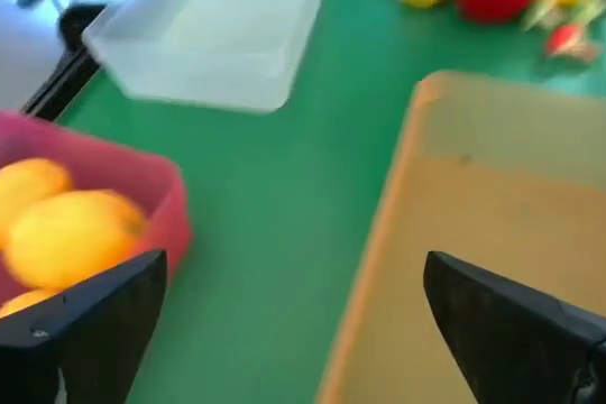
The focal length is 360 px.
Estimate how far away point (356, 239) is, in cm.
26.5
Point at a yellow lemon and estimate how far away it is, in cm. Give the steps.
Pixel: (74, 233)
Edges: (8, 266), (135, 206)
Size in pixels = sqrt((135 - 8)^2 + (266 - 206)^2) = 140 px
True size: about 8.4 cm
Distance from the camera = focal length * true size / size in pixels = 360 * 8.4 / 140 = 21.6 cm
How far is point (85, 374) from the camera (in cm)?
6.8
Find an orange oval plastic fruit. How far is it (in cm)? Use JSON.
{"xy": [34, 178], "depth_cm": 25.9}
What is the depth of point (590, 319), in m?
0.065
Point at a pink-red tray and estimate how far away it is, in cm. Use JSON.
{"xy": [5, 138], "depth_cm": 29.1}
